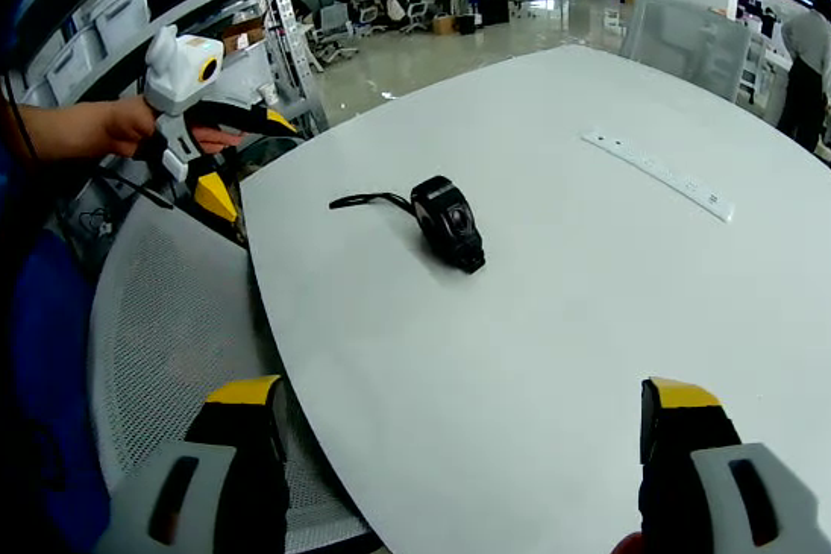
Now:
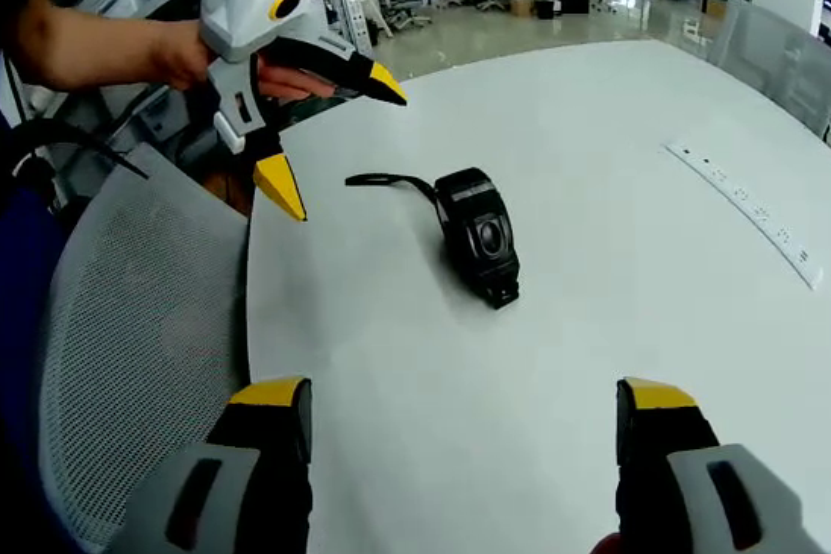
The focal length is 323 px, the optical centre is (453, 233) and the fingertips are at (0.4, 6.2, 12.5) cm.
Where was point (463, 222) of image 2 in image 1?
[438, 213]
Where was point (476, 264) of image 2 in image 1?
[452, 241]
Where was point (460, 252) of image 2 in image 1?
[438, 236]
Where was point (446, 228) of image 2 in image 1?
[424, 222]
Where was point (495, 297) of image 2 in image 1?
[468, 265]
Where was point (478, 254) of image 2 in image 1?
[452, 233]
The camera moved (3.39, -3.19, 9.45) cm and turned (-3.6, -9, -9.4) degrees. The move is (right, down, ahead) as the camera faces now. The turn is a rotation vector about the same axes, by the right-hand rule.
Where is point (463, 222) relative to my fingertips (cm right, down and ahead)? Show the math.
Same point in image 1: (438, 213)
Lens distortion: small
Without the rotation = (438, 213) rotated by (3.6, 9, 9.4) degrees = (494, 194)
Parallax in x = 494 - 463 = 31 px
Pixels from centre = 494 - 453 = 41 px
Depth = (focal length * move right - pixels from centre * move ahead) / parallax = (323 * 3.39 - 41 * 9.45) / 31 = (1094.97 - 387.45) / 31 = 707.52 / 31 = 22.8 cm
Right of the camera = (x - centre x) * depth / focal length = (463 - 453) * 22.8 / 323 = 0.7 cm
Down from the camera = (y - centre y) * depth / focal length = (222 - 233) * 22.8 / 323 = -0.8 cm
From the fingertips = (right, down, depth) - fingertips = (0.7, -0.8, 22.8) - (0.4, 6.2, 12.5) = (0.3, -7.0, 10.3) cm
Between the fingers? no
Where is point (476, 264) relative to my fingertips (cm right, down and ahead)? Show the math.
Same point in image 1: (452, 241)
Lens distortion: small
Without the rotation = (452, 241) rotated by (3.6, 9, 9.4) degrees = (503, 225)
Parallax in y = 225 - 264 = -39 px
Pixels from centre = 225 - 233 = -8 px
Depth = (focal length * move down - pixels from centre * move ahead) / parallax = (323 * (-3.19) - (-8) * 9.45) / (-39) = (-1030.37 - (-75.6)) / (-39) = -954.77 / (-39) = 24.5 cm
Right of the camera = (x - centre x) * depth / focal length = (476 - 453) * 24.5 / 323 = 1.7 cm
Down from the camera = (y - centre y) * depth / focal length = (264 - 233) * 24.5 / 323 = 2.4 cm
From the fingertips = (right, down, depth) - fingertips = (1.7, 2.4, 24.5) - (0.4, 6.2, 12.5) = (1.3, -3.8, 12.0) cm
Between the fingers? no
